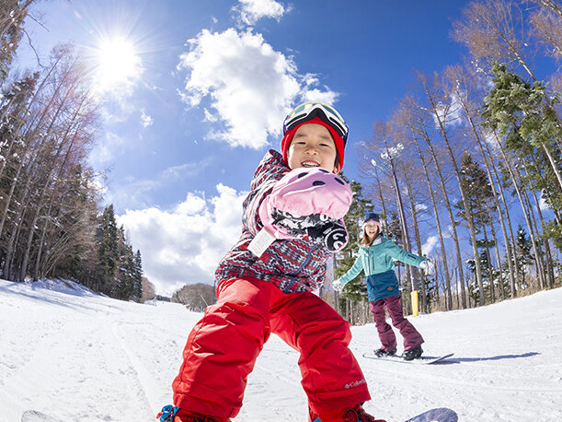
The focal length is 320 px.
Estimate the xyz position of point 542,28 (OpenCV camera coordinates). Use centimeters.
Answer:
(1123, -784, 1347)

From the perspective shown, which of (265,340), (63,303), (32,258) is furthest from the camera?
(32,258)

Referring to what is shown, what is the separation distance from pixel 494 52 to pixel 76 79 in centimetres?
2196

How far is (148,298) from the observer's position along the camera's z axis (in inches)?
2984

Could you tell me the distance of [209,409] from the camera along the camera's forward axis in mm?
951

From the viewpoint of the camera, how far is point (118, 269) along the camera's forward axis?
4172cm

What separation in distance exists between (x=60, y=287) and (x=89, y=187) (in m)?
6.15

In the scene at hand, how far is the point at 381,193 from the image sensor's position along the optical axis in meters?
20.6

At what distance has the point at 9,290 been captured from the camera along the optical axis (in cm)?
1003

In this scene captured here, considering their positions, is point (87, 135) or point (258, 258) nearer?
point (258, 258)

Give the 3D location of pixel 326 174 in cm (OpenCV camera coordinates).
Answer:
(16, -13, 109)

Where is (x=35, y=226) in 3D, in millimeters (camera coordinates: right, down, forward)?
(-14426, 902, 18927)

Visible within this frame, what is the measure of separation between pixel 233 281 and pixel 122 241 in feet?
186

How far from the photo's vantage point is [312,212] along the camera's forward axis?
3.51 feet

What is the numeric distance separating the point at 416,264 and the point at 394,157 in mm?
14902

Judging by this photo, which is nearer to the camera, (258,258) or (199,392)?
(199,392)

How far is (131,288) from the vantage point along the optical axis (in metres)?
48.6

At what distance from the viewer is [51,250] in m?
23.2

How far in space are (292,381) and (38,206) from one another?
21522 mm

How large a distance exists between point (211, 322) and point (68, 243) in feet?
88.3

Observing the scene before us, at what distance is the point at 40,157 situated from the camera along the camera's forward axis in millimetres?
19482

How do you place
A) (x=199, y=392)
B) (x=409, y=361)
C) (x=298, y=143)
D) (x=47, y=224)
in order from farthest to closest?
(x=47, y=224) → (x=409, y=361) → (x=298, y=143) → (x=199, y=392)

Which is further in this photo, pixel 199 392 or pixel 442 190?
pixel 442 190
